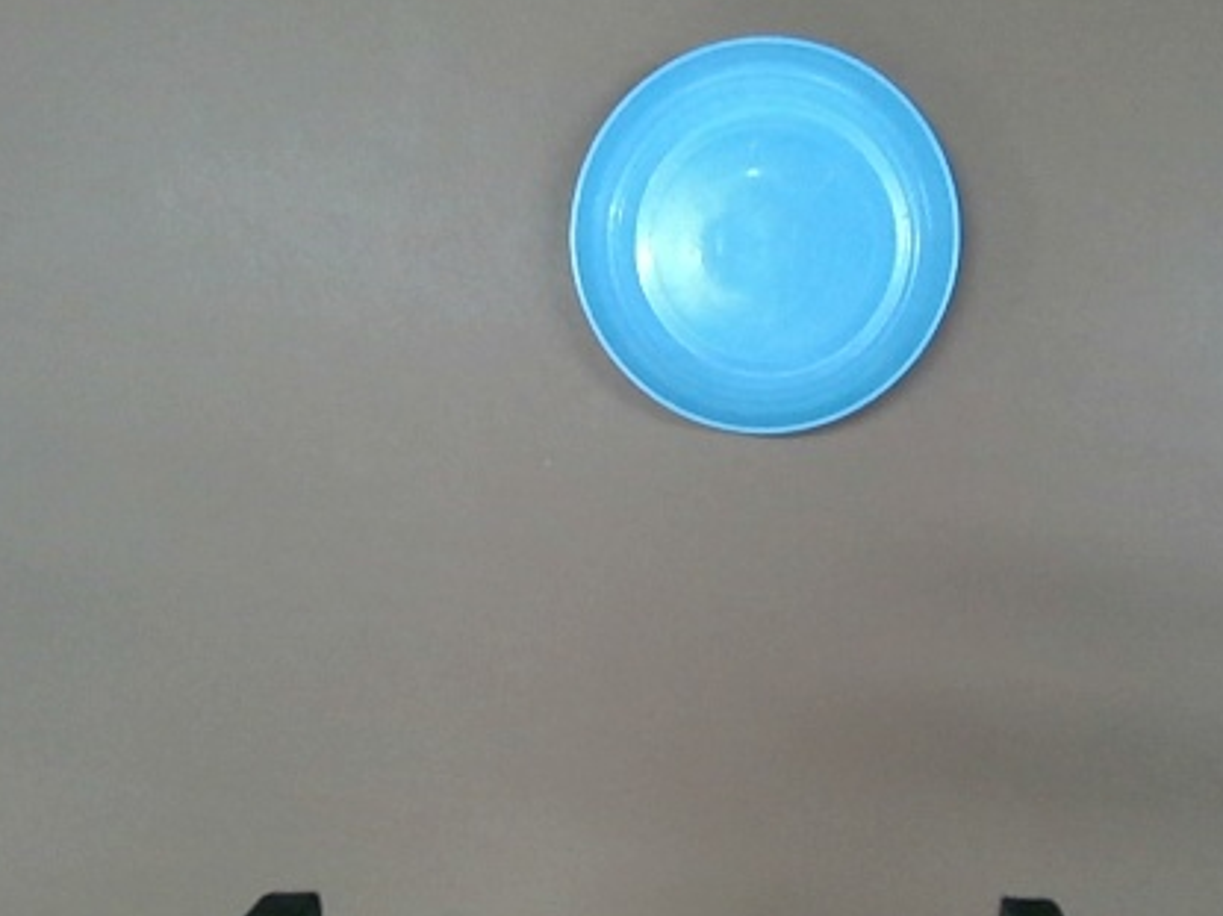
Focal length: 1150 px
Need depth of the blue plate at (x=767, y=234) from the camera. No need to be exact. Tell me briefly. The blue plate at (x=767, y=234) has a depth from the camera of 24 inches.
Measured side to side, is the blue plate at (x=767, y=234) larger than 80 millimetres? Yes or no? Yes
